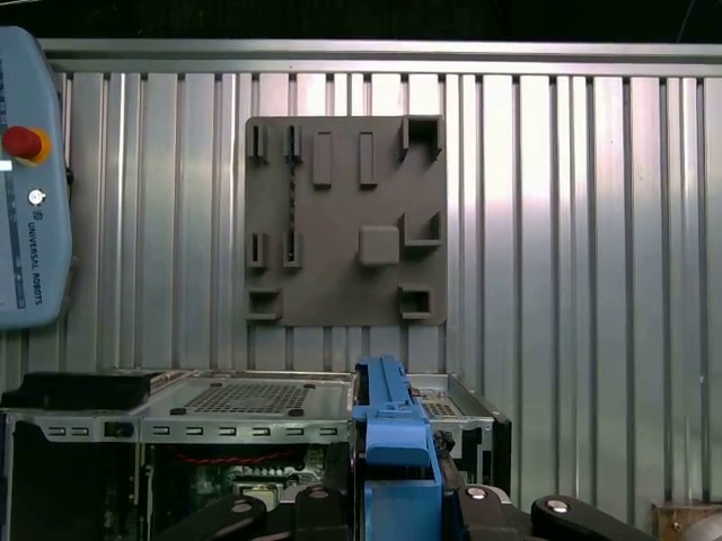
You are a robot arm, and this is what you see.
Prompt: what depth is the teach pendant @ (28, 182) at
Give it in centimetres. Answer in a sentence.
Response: In this image, the depth of the teach pendant @ (28, 182) is roughly 42.5 cm.

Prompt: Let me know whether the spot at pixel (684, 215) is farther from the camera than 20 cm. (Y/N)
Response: Y

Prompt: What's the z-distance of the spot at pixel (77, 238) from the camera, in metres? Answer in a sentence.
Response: The spot at pixel (77, 238) has a depth from the camera of 0.463 m.

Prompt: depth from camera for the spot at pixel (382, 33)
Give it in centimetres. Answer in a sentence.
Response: Measured from the camera, the spot at pixel (382, 33) is 128.3 cm away.

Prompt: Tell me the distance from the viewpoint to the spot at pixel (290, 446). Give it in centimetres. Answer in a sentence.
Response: The distance from the camera to the spot at pixel (290, 446) is 30.6 cm.

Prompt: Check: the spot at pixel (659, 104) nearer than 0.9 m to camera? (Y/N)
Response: Y

